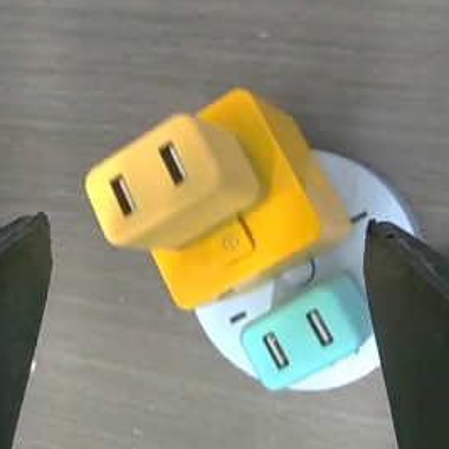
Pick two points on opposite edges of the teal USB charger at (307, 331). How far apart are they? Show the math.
True size ≈ 2.6 cm
Edges: (291, 299), (327, 367)
Size in the image = √((327 - 291)² + (367 - 299)²) = 77 px
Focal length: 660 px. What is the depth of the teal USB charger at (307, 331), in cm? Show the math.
Depth = focal length × true size / size in the image = 660 × 2.6 / 77 = 22.3 cm
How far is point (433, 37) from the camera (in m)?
0.29
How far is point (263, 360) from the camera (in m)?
0.23
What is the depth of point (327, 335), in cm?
22.4
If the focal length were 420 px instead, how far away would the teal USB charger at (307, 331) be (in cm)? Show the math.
Depth = focal length × true size / size in the image = 420 × 2.6 / 77 = 14.2 cm
